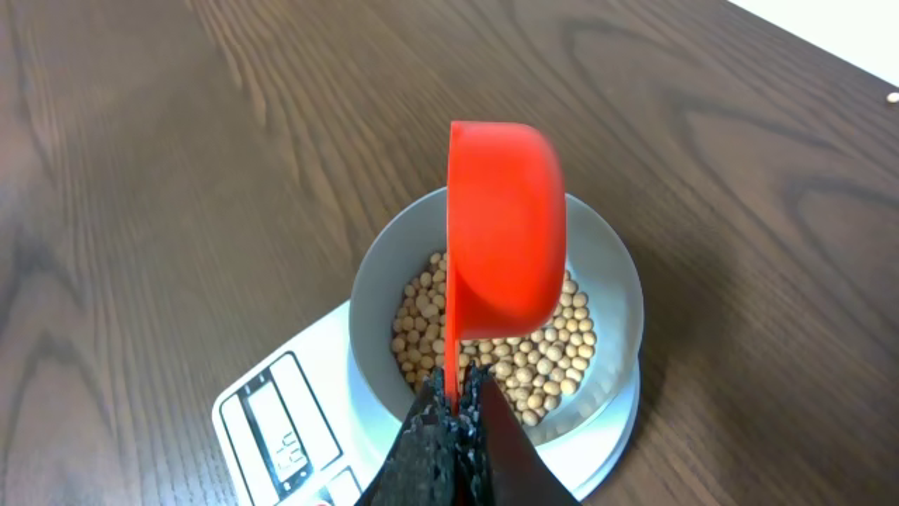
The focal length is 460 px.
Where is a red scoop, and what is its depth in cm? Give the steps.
Position in the image: (502, 224)
Opposite edges: (448, 262), (563, 264)
Size in pixels = √((563 - 448)² + (264 - 262)²) = 115 px
True size ≈ 2.6 cm
Distance from the camera = focal length × true size / size in pixels = 460 × 2.6 / 115 = 10.4 cm
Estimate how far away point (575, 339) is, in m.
0.213
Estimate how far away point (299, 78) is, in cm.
40.4
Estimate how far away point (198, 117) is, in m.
0.406
